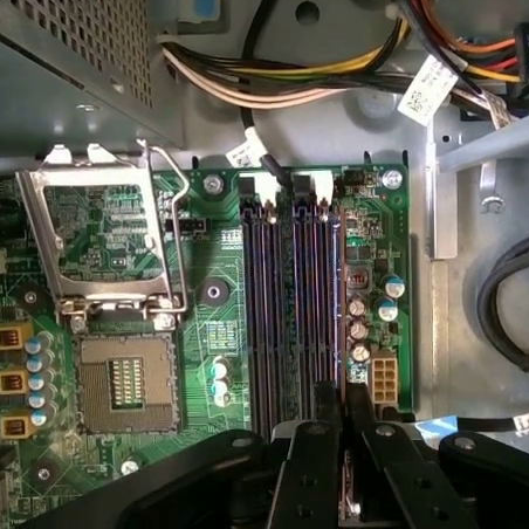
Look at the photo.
[request] Judging by the image, how wide do you think the CPU socket located at column 126, row 377 is?
[reply] 4.0 cm
[request] Estimate the real-world distance between the ram located at column 341, row 307 and the CPU socket located at column 126, row 377.
[reply] 9.3 cm
[request] Depth reading at the CPU socket located at column 126, row 377?
[reply] 18.9 cm
